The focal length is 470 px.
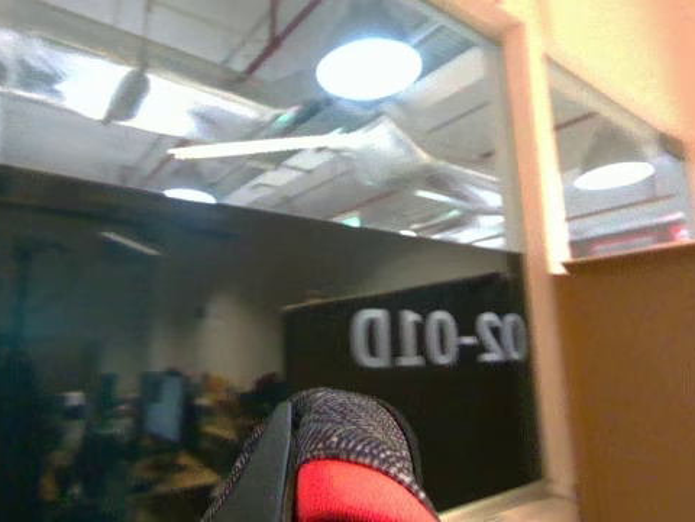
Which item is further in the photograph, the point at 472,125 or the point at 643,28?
the point at 643,28

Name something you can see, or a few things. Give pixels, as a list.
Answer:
- clamped grey waistband (345, 427)

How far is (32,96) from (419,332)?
0.579 metres

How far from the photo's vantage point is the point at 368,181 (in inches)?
28.70

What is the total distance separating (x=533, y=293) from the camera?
93.5 centimetres

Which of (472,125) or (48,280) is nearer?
(48,280)

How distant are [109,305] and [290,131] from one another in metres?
0.338

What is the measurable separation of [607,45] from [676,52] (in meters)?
0.571

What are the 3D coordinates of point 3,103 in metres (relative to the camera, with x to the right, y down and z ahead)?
(-0.336, -0.154, 0.431)

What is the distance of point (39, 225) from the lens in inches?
16.78

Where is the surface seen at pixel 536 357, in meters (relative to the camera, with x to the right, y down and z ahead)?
(0.355, 0.183, 0.918)

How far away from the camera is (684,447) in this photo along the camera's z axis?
0.757 m

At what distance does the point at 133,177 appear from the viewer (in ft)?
1.632

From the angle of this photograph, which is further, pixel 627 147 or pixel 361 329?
pixel 627 147

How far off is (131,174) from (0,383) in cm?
23.9

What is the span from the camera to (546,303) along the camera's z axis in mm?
925

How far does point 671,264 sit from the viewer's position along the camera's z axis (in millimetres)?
777

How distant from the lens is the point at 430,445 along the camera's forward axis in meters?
0.704
